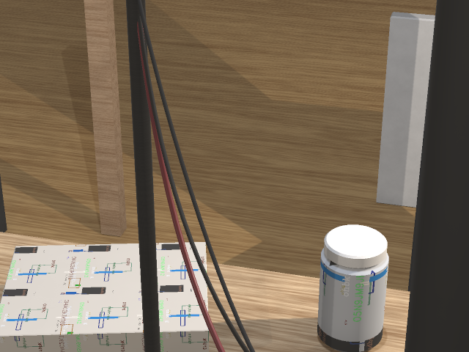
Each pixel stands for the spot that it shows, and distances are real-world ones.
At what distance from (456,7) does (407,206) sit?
267.5 centimetres

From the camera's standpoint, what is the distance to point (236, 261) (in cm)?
289.9

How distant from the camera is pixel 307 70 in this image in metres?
4.13

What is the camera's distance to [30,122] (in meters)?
3.70

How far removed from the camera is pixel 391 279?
281.8cm

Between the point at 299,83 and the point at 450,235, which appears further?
the point at 299,83

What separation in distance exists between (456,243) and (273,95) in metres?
3.34

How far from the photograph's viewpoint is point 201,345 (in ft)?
3.35

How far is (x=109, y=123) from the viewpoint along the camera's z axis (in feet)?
9.30

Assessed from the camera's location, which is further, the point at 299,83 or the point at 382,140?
the point at 299,83

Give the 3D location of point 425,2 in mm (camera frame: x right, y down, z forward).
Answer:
(915, -831, 4866)

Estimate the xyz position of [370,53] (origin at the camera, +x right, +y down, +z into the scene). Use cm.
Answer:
(57.5, -51.9, 429.6)

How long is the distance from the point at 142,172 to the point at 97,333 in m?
0.25

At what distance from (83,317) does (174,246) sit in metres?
0.16

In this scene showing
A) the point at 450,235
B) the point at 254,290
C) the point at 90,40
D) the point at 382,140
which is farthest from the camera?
the point at 382,140

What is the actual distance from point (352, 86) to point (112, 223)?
1.39 m

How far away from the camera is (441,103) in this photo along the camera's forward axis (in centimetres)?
56.2

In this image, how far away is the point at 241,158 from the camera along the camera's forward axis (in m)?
3.46

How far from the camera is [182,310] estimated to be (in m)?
1.04

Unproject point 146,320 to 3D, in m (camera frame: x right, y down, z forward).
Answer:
(-0.077, 0.128, 0.897)

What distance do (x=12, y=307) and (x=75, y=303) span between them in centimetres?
6.4

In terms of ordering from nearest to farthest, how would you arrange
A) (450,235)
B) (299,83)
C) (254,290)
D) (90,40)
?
1. (450,235)
2. (254,290)
3. (90,40)
4. (299,83)
